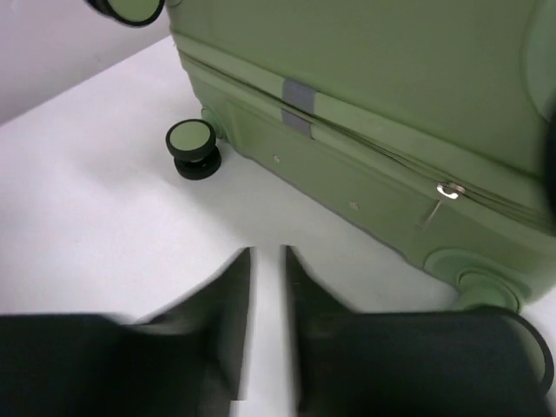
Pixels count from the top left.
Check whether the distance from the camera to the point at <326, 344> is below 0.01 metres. No
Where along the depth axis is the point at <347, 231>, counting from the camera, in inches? 12.5 inches
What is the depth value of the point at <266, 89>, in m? 0.257 metres
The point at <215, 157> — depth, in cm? 38.2 centimetres
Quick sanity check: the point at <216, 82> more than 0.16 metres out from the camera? Yes
